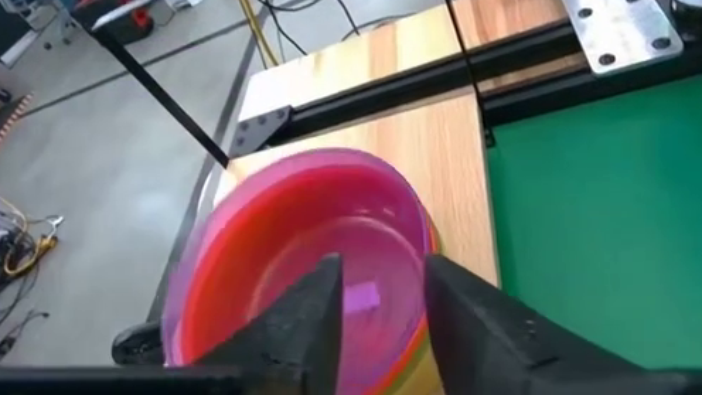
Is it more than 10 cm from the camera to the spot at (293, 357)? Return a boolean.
False
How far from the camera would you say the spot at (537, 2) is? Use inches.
14.9 in
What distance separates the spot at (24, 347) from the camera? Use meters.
1.849 m
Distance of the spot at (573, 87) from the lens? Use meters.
0.295 m
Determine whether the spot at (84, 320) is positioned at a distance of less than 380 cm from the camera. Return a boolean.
True
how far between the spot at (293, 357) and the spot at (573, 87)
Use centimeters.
29.4 cm
